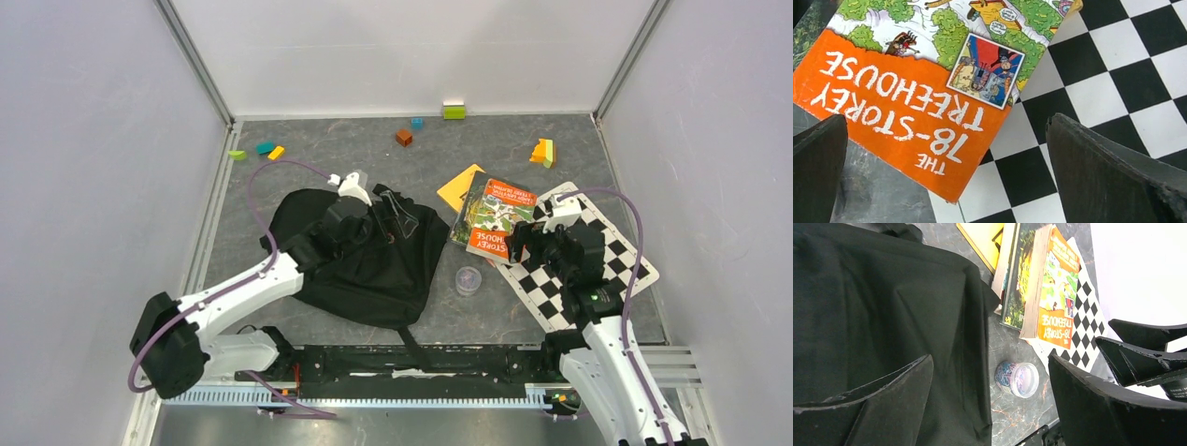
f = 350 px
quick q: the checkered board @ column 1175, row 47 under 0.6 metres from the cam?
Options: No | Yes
Yes
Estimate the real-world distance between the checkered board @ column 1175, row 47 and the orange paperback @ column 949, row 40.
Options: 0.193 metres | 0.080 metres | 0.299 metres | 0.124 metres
0.193 metres
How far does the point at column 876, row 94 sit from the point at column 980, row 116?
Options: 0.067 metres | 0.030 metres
0.067 metres
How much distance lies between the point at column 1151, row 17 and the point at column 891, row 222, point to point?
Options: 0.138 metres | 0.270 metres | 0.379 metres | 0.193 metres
0.270 metres
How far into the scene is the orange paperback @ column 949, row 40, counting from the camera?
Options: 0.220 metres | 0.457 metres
0.220 metres
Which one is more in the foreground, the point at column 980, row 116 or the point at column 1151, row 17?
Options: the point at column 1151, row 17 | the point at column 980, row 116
the point at column 980, row 116
